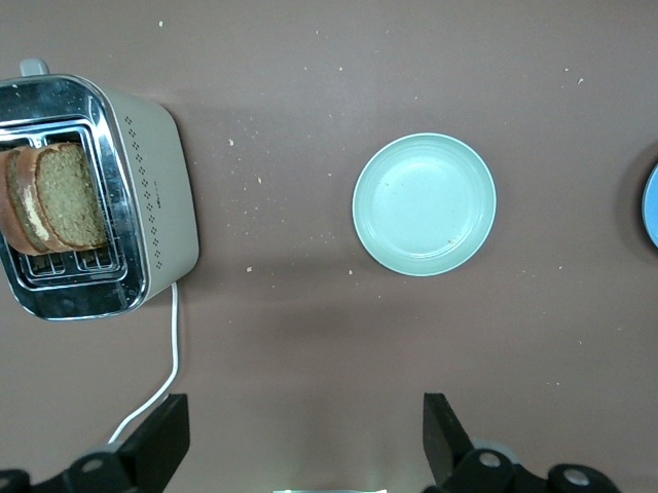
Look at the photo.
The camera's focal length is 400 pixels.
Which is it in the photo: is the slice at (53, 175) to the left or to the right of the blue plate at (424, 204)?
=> left
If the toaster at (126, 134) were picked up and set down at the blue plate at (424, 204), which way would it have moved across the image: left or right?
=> right
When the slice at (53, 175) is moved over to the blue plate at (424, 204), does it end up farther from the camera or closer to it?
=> farther
